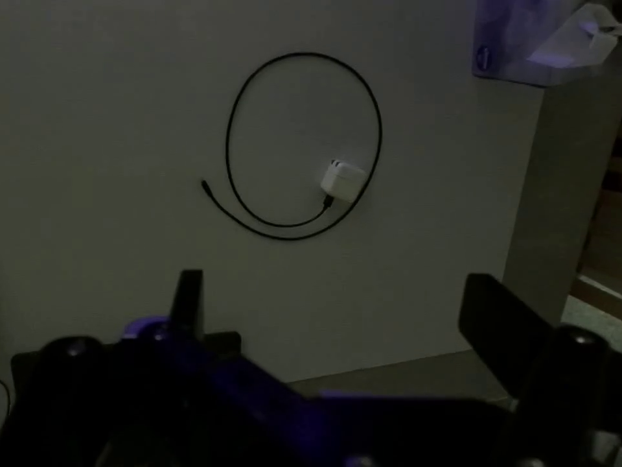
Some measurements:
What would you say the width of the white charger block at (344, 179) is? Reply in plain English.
The real width of the white charger block at (344, 179) is roughly 5.2 centimeters.
